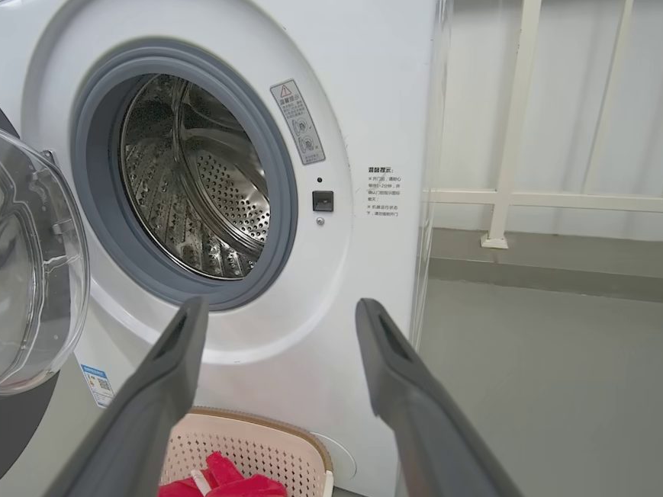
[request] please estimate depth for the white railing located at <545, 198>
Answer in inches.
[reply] about 43.1 in
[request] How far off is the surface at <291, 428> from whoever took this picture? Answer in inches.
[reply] about 19.8 in
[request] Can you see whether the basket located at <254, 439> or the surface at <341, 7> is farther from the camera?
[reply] the basket located at <254, 439>
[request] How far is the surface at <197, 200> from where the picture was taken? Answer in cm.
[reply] about 74.1 cm
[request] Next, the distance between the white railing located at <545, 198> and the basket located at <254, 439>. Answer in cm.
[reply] about 97.2 cm
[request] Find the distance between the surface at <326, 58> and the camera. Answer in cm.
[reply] about 31.6 cm
